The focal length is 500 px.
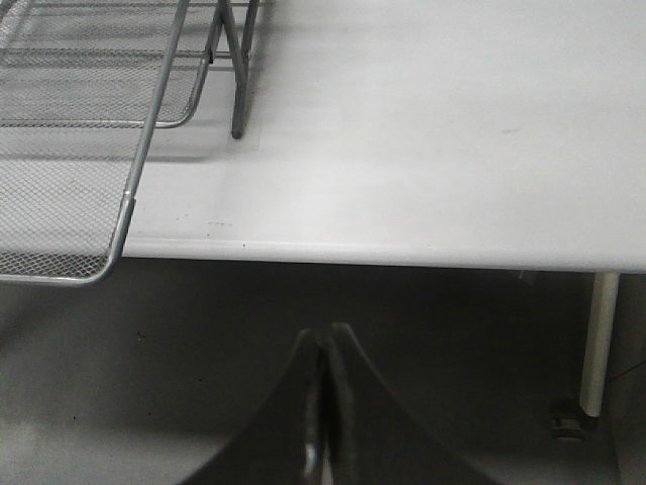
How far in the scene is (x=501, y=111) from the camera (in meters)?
0.452

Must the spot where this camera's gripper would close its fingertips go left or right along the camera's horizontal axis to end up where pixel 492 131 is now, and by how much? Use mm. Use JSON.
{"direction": "right", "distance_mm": 149}

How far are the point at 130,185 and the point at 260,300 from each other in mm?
741

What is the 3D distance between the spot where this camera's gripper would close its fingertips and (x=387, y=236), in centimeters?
28.7

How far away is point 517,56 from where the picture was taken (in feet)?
1.594

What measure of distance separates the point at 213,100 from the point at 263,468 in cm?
45.7

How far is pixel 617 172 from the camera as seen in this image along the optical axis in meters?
0.413

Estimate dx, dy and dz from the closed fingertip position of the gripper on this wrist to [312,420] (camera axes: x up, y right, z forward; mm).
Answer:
(3, -4, -41)

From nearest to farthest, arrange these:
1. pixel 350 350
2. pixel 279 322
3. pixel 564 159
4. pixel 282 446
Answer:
pixel 282 446 → pixel 350 350 → pixel 564 159 → pixel 279 322

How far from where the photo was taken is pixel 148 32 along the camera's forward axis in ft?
1.744

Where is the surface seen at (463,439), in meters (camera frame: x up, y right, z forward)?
(-0.369, 0.255, 0.889)

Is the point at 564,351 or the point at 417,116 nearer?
the point at 417,116

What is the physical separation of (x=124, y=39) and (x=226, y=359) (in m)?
0.668

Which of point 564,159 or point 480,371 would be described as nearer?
point 564,159

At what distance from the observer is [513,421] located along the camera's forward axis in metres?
0.887

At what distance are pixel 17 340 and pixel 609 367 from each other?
3.706 ft

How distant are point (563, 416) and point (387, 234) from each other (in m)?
0.683

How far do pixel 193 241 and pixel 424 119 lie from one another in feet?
0.761

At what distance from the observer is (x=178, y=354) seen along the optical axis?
102.3cm

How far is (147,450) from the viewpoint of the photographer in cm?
95.1

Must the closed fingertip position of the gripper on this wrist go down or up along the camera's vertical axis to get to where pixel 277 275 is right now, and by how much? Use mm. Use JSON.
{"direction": "down", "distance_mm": 56}

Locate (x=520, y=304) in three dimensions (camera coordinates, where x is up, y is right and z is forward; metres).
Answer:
(-0.141, 0.384, 0.957)

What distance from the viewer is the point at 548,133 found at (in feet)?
1.432

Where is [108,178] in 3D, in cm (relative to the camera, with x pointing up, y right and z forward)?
(4.6, -18.7, 44.3)

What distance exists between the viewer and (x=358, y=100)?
0.471 metres

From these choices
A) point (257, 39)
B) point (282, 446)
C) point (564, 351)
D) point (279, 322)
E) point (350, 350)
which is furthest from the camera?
point (279, 322)

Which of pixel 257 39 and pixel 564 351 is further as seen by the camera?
pixel 564 351
